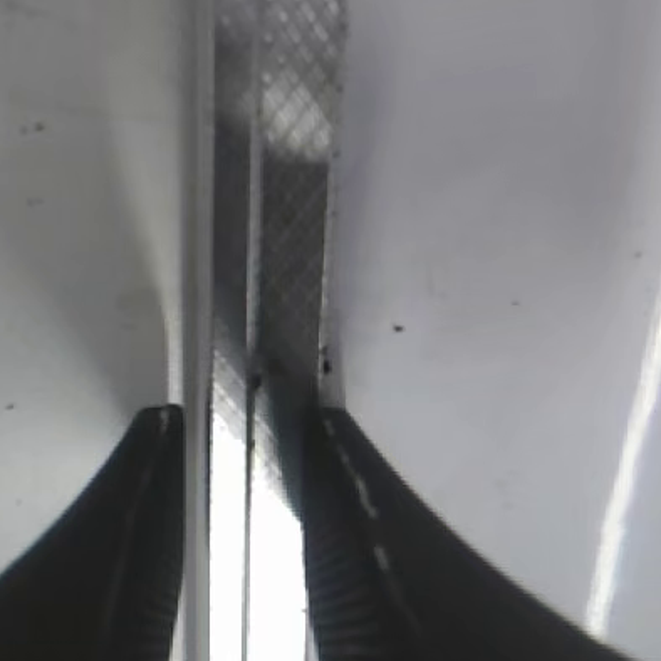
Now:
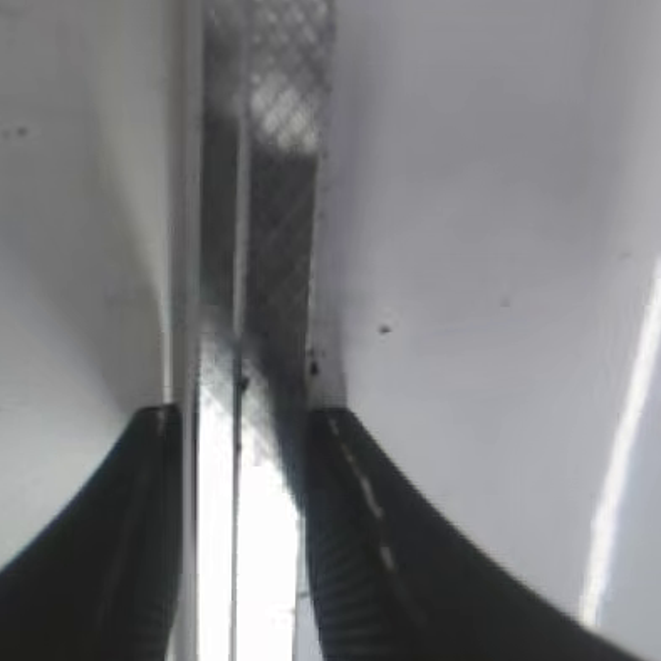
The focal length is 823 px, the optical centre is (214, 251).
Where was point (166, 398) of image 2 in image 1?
[173, 397]
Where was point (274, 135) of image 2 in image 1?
[285, 133]
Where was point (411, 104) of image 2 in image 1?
[423, 104]
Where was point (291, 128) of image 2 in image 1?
[302, 126]
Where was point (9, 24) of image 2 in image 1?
[24, 21]
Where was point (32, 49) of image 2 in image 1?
[47, 46]
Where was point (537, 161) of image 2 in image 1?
[548, 163]
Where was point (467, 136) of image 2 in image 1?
[478, 137]
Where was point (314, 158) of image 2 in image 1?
[326, 157]
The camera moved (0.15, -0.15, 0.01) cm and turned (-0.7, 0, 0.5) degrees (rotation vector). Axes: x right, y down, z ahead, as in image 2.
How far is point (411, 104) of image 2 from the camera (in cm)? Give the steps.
Same point in image 1: (423, 104)
Lens distortion: small
Corrected for the turn = (423, 104) rotated by (0.7, 0, -0.5) degrees = (422, 92)
Shift in y = 92 - 104 = -12 px
Pixels from centre = 92 - 251 = -159 px
Depth = (focal length * move down - pixels from centre * move ahead) / shift = (823 * (-0.15) - (-159) * 0.01) / (-12) = (-123.45 - (-1.59)) / (-12) = -121.86 / (-12) = 10.2 cm
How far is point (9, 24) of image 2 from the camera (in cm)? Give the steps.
Same point in image 1: (24, 21)
Lens distortion: small
Corrected for the turn = (24, 21) rotated by (0.7, 0, -0.5) degrees = (21, 12)
Shift in x = 21 - 9 = 12 px
Pixels from centre = 21 - 214 = -193 px
Depth = (focal length * move right - pixels from centre * move ahead) / shift = (823 * 0.15 - (-193) * 0.01) / 12 = (123.45 - (-1.93)) / 12 = 125.38 / 12 = 10.4 cm
